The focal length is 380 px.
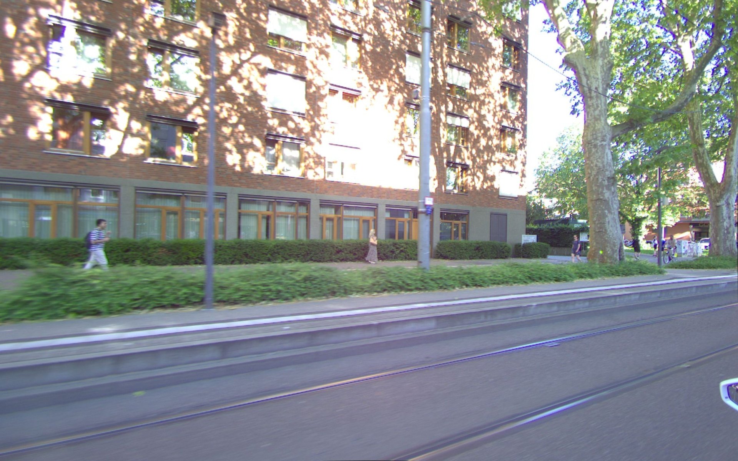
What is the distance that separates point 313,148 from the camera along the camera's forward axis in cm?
1978

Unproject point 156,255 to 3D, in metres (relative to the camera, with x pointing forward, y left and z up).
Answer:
(14.48, 8.24, -0.82)

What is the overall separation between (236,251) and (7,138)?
875 cm

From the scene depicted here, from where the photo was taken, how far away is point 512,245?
88.5 ft

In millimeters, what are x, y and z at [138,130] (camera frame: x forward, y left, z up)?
(15713, 9704, 4089)

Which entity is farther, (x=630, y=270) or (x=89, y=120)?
(x=89, y=120)

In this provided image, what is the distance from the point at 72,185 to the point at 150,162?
2.85m

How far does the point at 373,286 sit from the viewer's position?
8.11 meters

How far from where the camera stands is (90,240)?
429 inches

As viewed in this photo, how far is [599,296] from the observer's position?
26.2 ft

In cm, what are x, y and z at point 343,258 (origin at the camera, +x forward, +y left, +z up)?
(1845, 136, -120)

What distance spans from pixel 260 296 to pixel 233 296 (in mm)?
481

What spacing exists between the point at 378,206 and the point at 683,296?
14.7m

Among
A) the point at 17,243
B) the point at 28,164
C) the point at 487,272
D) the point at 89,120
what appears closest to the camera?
the point at 487,272

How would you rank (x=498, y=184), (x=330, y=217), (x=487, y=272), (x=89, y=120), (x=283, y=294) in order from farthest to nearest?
(x=498, y=184) → (x=330, y=217) → (x=89, y=120) → (x=487, y=272) → (x=283, y=294)

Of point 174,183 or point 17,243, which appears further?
point 174,183

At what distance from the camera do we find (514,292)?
7.71 meters

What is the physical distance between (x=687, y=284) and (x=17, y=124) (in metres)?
22.3

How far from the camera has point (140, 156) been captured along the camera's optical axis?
1573 centimetres

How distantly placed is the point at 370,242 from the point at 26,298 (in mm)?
13922

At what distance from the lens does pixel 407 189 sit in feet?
74.9

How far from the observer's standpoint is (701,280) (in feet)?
34.9

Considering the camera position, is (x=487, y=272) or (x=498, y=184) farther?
(x=498, y=184)
